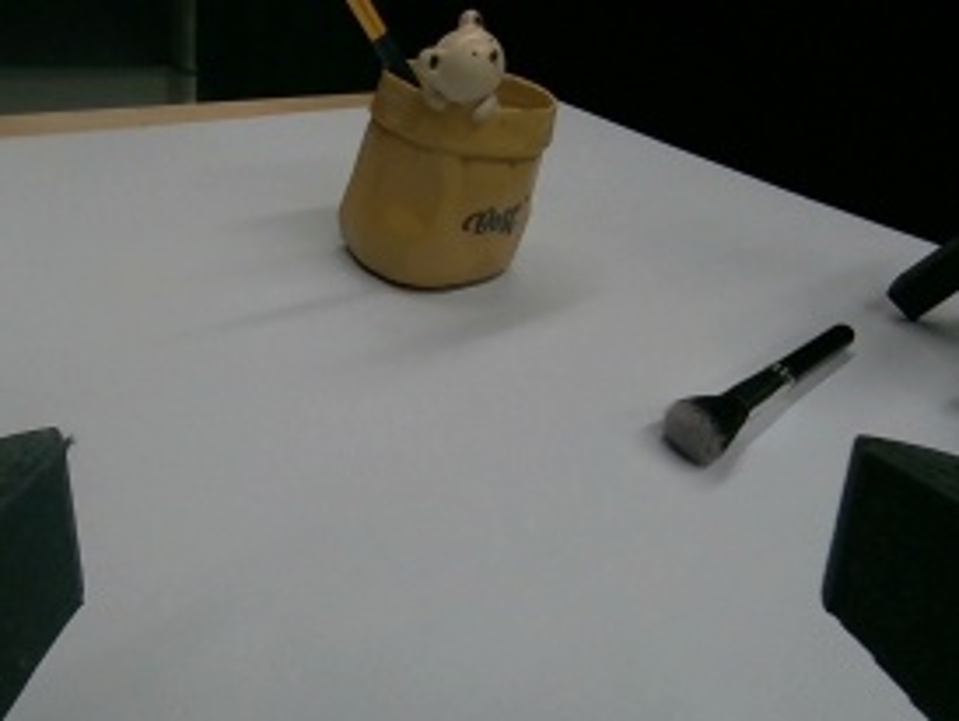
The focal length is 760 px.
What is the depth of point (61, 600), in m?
0.083
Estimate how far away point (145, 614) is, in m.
0.174
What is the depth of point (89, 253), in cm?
31.0
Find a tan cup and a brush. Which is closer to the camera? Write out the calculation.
Tan cup: at (439, 197), depth: about 30.1 cm
Brush: at (705, 418), depth: about 25.1 cm
Depths: 25.1 < 30.1
Closer to the camera: brush
